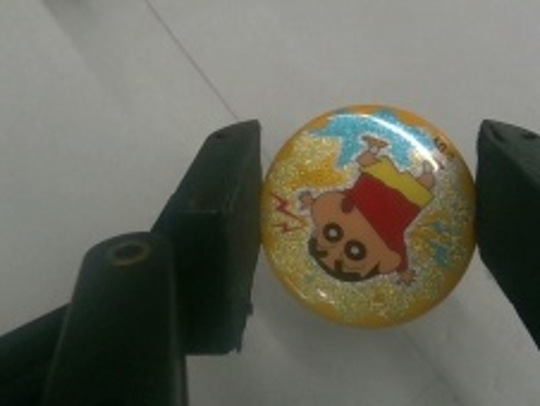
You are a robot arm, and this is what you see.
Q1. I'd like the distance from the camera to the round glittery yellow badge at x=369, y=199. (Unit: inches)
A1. 3.3

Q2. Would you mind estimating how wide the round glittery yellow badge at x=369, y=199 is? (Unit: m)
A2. 0.036

